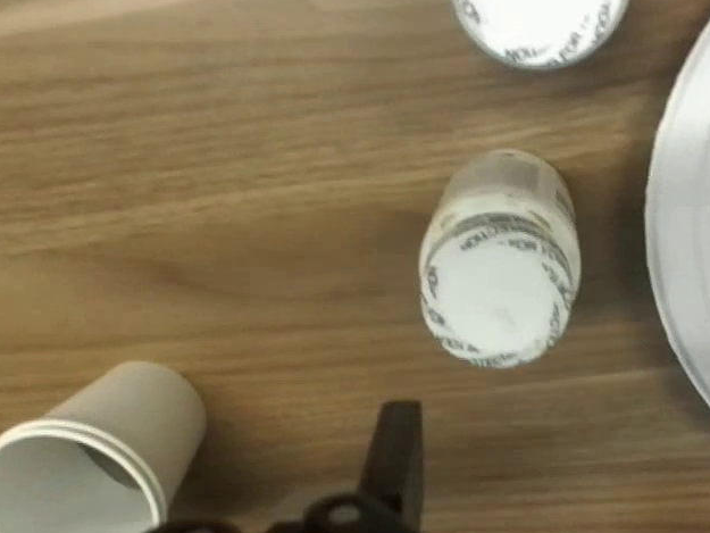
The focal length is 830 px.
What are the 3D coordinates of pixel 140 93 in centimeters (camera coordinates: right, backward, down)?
(-7.2, -30.7, -5.9)

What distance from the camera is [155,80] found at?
0.304 meters

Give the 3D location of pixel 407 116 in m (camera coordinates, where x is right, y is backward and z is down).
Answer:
(0.018, -0.288, -0.051)

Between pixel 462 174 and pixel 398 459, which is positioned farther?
pixel 462 174

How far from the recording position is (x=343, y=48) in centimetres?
28.6

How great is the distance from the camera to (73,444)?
1.079ft

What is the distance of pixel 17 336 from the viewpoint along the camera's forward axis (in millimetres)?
353

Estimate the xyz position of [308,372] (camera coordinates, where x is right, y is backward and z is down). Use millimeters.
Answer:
(-17, -329, 41)

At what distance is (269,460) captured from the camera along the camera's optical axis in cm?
34.7

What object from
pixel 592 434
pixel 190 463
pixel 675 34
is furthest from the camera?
pixel 190 463

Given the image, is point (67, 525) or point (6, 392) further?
point (6, 392)

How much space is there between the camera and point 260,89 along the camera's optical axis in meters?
0.297

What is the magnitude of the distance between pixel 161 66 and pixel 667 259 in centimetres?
18.2

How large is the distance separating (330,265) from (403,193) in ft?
0.130

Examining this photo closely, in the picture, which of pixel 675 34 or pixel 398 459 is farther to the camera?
pixel 675 34

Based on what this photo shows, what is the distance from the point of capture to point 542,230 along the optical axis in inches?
8.40

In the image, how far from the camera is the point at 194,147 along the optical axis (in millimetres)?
309

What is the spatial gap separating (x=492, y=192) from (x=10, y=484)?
19.5 centimetres

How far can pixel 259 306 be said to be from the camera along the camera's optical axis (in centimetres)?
32.5

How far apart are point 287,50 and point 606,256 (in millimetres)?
129

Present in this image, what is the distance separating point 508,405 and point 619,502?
0.205 feet

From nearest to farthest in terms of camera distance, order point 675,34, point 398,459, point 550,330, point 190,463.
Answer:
point 398,459
point 550,330
point 675,34
point 190,463

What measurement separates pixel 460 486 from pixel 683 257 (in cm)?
13.4
